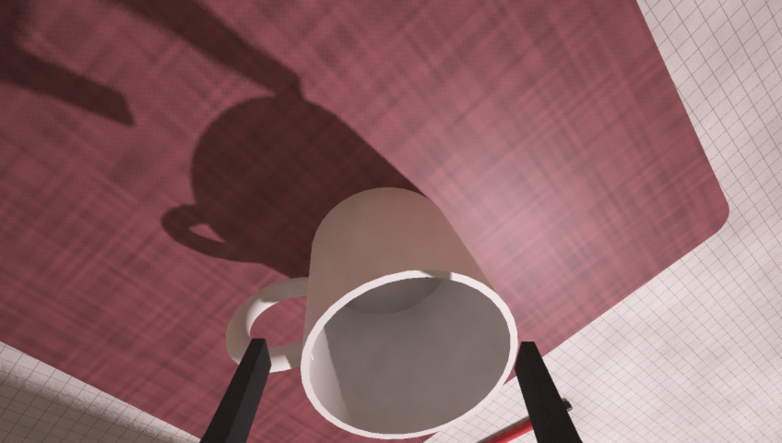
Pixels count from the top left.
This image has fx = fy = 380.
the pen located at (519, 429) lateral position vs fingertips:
Right by 102 millimetres
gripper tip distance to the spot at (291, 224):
117 millimetres
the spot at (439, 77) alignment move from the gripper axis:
Right by 22 millimetres; up by 57 millimetres
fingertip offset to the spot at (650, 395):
Right by 218 millimetres; down by 199 millimetres; forward by 122 millimetres
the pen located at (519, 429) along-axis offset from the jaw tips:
97 millimetres
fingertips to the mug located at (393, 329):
114 millimetres
